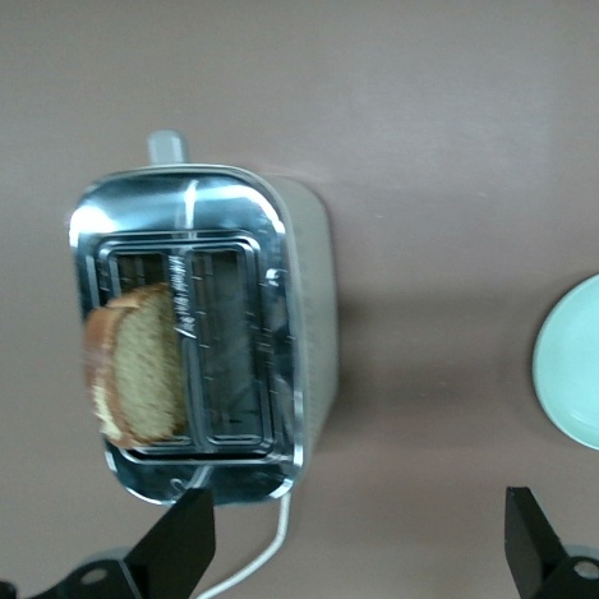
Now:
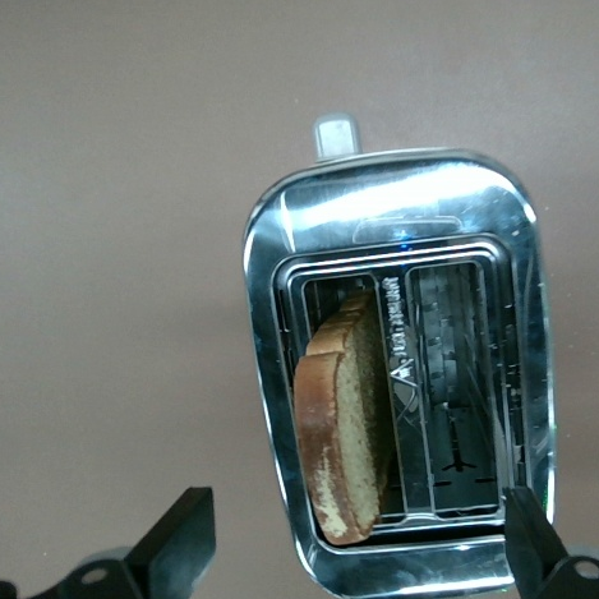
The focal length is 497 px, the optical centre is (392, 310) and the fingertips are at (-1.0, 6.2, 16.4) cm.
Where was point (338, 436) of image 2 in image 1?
[113, 364]
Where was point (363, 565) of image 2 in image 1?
[156, 473]
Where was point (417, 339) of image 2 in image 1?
[199, 303]
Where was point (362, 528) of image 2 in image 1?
[137, 436]
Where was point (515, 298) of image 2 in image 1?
[264, 278]
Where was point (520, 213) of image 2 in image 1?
[265, 218]
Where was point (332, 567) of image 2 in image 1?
[134, 474]
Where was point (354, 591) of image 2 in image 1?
[150, 494]
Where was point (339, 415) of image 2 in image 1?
[117, 349]
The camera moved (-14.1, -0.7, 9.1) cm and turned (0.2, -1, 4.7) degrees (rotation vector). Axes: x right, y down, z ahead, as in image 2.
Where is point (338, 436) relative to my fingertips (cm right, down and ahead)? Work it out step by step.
Same point in image 1: (113, 364)
Lens distortion: small
Without the rotation = (113, 364) rotated by (-0.2, 1, -4.7) degrees = (130, 387)
Shift in x = 130 − 338 = -208 px
Pixels from centre = 130 − 392 = -262 px
Depth = (focal length × move right − pixels from centre × move ahead) ÷ shift = (497 × (-14.1) − (-262) × 9.1) ÷ (-208) = (-7007.7 − (-2384.2)) ÷ (-208) = -4623.5 ÷ (-208) = 22.2 cm
Right of the camera = (x − centre x) × depth ÷ focal length = (338 − 392) × 22.2 ÷ 497 = -2.4 cm
Down from the camera = (y − centre y) × depth ÷ focal length = (436 − 310) × 22.2 ÷ 497 = 5.6 cm
Offset = (right, down, depth) − fingertips = (-2.4, 5.6, 22.2) − (-1.0, 6.2, 16.4) = (-1.4, -0.6, 5.8) cm
Is that point where the fingertips would close? no
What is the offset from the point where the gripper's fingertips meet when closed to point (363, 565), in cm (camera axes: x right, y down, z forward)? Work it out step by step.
Same point in image 1: (156, 473)
Lens distortion: small
Without the rotation = (156, 473) rotated by (-0.2, 1, -4.7) degrees = (180, 492)
Shift in x = 180 − 363 = -183 px
Pixels from centre = 180 − 392 = -212 px
Depth = (focal length × move right − pixels from centre × move ahead) ÷ shift = (497 × (-14.1) − (-212) × 9.1) ÷ (-183) = (-7007.7 − (-1929.2)) ÷ (-183) = -5078.5 ÷ (-183) = 27.8 cm
Right of the camera = (x − centre x) × depth ÷ focal length = (363 − 392) × 27.8 ÷ 497 = -1.6 cm
Down from the camera = (y − centre y) × depth ÷ focal length = (565 − 310) × 27.8 ÷ 497 = 14.3 cm
Offset = (right, down, depth) − fingertips = (-1.6, 14.3, 27.8) − (-1.0, 6.2, 16.4) = (-0.6, 8.1, 11.4) cm
Is that point where the fingertips would close? no
